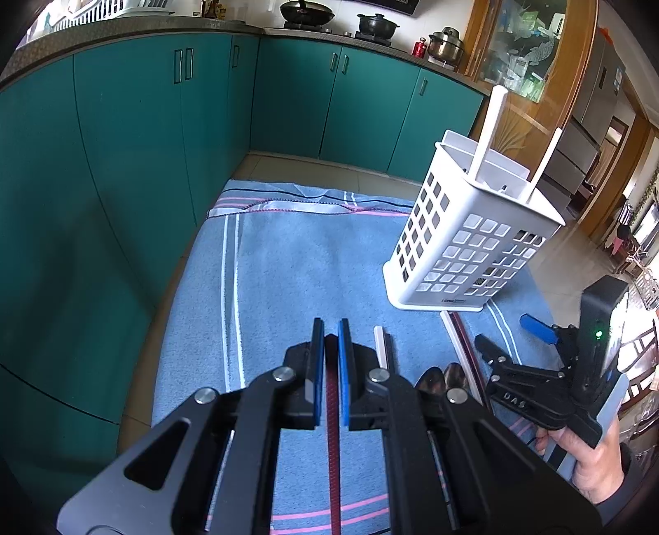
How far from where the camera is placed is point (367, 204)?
363 mm

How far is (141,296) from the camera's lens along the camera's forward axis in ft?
1.742

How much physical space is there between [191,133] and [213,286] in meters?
0.666

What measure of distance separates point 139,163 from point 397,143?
1301 mm

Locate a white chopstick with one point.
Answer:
(381, 345)

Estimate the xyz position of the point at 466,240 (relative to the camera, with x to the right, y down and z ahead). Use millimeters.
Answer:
(108, -16, 181)

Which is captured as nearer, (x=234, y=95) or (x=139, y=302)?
(x=139, y=302)

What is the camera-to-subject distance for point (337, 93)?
3.648 feet

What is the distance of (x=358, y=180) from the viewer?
1.407 metres

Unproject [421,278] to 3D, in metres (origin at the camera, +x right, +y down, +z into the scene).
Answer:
(0.083, 0.016, 0.220)

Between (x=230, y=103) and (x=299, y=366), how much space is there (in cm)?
112.4

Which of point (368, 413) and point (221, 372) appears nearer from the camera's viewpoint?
point (368, 413)

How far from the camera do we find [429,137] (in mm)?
1269

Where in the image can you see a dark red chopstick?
[331, 411]

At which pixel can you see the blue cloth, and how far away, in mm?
[288, 280], 250 mm

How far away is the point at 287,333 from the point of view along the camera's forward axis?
0.696 feet

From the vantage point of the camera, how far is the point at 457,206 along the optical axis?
160mm

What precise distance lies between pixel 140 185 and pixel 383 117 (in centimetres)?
121.3

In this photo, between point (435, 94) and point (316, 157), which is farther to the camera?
point (316, 157)

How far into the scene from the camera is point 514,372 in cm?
15.4

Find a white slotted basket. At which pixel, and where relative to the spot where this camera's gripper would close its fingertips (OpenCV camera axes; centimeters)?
(465, 247), offset (11.1, -4.6, 5.6)
